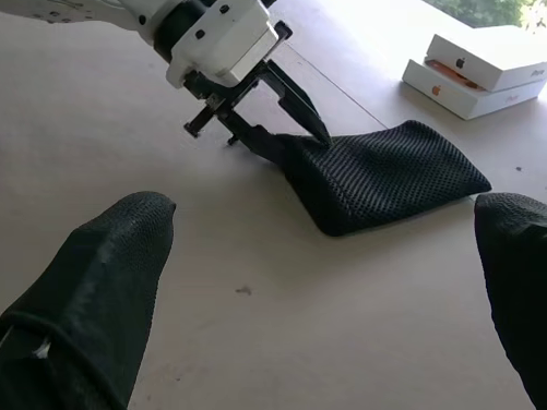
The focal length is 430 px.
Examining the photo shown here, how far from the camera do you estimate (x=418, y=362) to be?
0.716 feet

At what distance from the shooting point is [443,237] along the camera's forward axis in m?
0.301

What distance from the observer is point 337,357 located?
0.701ft

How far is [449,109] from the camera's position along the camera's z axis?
448 mm

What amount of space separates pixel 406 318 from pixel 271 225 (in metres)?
0.097

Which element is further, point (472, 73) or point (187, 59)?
point (472, 73)

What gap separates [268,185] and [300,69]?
0.207m

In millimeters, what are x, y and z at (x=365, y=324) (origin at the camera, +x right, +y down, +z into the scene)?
(48, 63, 231)

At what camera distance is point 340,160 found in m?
0.308

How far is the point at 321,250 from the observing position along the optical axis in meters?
0.268

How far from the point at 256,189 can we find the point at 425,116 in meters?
0.226

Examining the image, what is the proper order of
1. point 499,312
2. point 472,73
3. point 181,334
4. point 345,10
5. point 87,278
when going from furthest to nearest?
point 345,10
point 472,73
point 181,334
point 499,312
point 87,278

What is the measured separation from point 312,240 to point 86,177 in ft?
0.489

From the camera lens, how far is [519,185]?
14.45 inches

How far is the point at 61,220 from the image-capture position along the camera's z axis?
24.6cm

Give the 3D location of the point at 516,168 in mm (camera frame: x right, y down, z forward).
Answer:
(223, -33, 389)

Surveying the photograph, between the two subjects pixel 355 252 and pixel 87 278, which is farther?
pixel 355 252

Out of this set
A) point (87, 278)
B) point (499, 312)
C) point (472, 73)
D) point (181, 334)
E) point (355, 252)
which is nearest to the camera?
point (87, 278)

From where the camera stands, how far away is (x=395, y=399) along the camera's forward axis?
0.662 feet

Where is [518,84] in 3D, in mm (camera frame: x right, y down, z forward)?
(266, -131, 457)

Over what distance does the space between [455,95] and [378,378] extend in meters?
0.333

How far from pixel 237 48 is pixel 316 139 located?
0.106 m

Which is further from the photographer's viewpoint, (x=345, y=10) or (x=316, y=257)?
(x=345, y=10)
